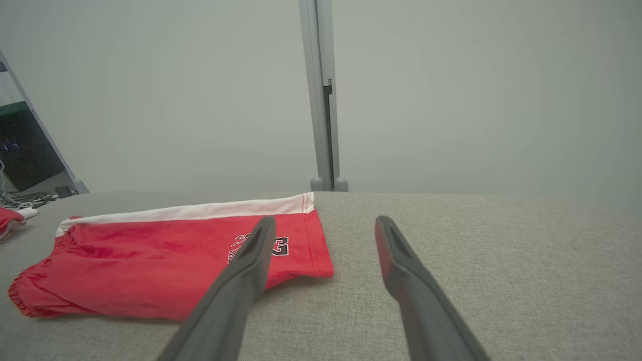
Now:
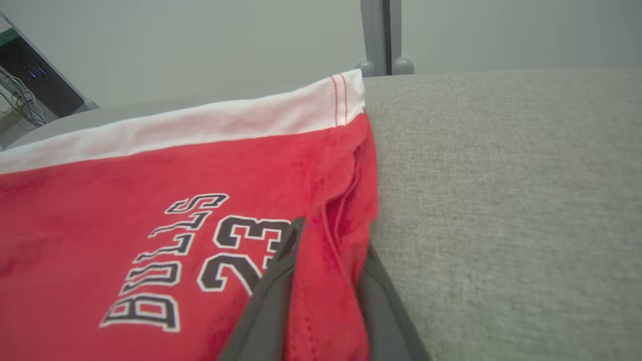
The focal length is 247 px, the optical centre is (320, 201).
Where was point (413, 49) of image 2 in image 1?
[347, 173]
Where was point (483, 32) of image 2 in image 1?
[386, 168]
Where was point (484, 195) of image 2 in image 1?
[355, 237]
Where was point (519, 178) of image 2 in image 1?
[367, 232]
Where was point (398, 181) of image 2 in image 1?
[327, 233]
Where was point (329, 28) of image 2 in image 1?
[295, 156]
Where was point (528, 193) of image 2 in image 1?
[368, 236]
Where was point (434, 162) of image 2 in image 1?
[340, 227]
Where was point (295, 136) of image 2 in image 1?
[286, 215]
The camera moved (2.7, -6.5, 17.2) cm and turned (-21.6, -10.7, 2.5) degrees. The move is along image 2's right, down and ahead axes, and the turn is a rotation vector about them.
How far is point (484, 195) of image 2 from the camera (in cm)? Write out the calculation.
In image 1: (355, 237)
Lens distortion: small
With the camera's turn undone = (355, 237) rotated by (21.6, 10.7, -2.5) degrees = (405, 139)
Disparity in x = 405 - 484 = -79 px
Pixels from centre = 405 - 320 = 85 px
Depth = (focal length * move right - pixels from centre * move ahead) / disparity = (247 * 2.7 - 85 * 17.2) / (-79) = (666.9 - 1462) / (-79) = -795.1 / (-79) = 10.1 cm
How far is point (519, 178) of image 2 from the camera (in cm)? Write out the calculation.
In image 1: (367, 232)
Lens distortion: small
With the camera's turn undone = (367, 232) rotated by (21.6, 10.7, -2.5) degrees = (419, 133)
Disparity in x = 419 - 519 = -100 px
Pixels from centre = 419 - 320 = 99 px
Depth = (focal length * move right - pixels from centre * move ahead) / disparity = (247 * 2.7 - 99 * 17.2) / (-100) = (666.9 - 1702.8) / (-100) = -1035.9 / (-100) = 10.4 cm
